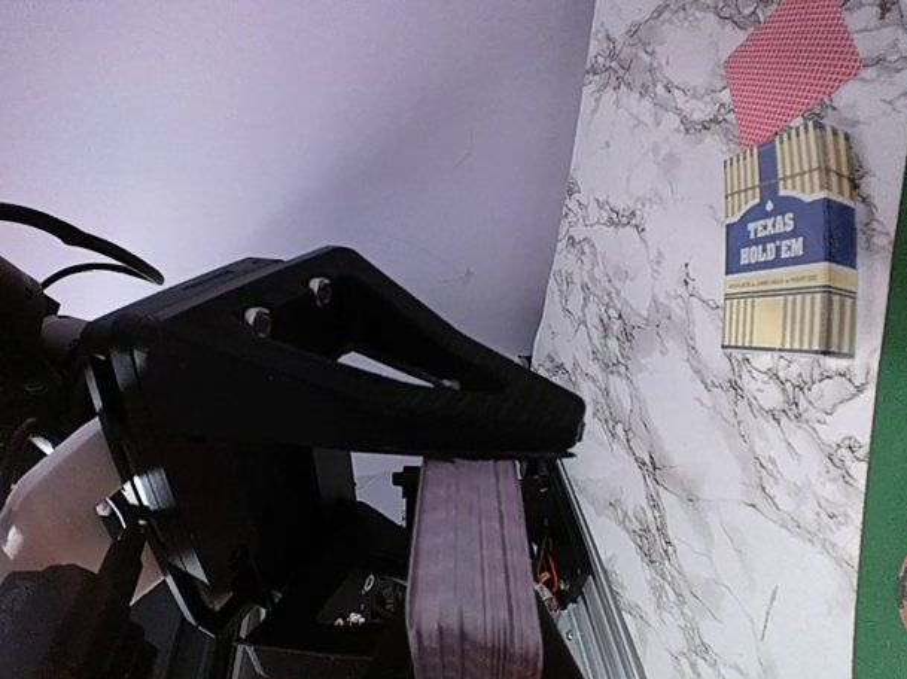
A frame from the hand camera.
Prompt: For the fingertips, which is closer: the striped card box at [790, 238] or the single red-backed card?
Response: striped card box

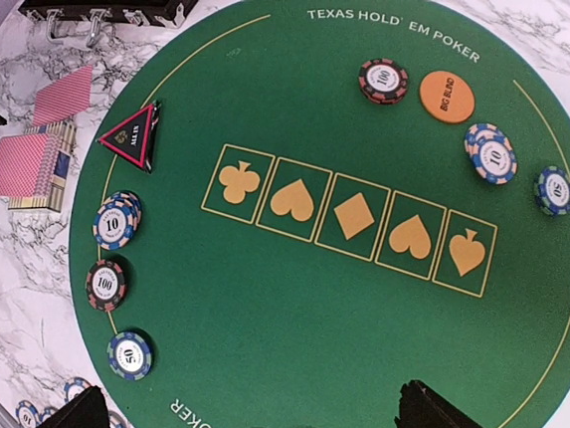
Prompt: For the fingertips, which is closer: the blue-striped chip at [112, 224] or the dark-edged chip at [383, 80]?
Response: blue-striped chip

